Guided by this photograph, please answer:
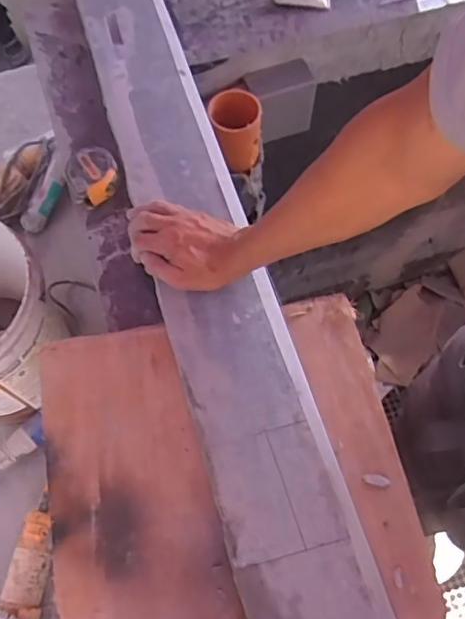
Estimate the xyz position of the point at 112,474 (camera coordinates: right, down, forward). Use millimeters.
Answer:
(-134, 185, 602)

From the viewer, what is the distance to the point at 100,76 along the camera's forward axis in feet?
2.818

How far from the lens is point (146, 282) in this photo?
74.4cm

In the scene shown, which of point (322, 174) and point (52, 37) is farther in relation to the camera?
point (52, 37)

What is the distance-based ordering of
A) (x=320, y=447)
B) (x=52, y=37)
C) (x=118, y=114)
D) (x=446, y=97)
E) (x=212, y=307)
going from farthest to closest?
(x=52, y=37), (x=118, y=114), (x=212, y=307), (x=320, y=447), (x=446, y=97)

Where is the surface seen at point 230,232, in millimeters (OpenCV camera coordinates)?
(-3, -90, 669)

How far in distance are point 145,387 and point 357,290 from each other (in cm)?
153.5

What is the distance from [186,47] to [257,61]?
0.129 meters

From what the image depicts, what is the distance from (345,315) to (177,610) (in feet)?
1.262

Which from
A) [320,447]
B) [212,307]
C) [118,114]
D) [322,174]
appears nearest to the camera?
[322,174]

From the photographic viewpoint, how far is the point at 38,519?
95.0cm

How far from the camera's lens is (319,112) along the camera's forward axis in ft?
4.054

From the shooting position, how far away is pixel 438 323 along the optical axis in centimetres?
200.0

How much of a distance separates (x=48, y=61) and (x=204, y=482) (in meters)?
0.711

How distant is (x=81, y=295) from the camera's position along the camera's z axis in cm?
122.0

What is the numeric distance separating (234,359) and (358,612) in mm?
292

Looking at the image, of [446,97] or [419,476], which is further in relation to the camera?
[419,476]

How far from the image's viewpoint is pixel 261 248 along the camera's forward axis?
0.595m

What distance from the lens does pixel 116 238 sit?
2.511 ft

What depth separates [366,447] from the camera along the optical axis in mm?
613

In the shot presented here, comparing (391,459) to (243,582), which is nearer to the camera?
(243,582)

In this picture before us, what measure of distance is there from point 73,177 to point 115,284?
0.161 m

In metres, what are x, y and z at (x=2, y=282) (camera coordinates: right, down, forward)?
(-0.456, -0.052, 1.094)
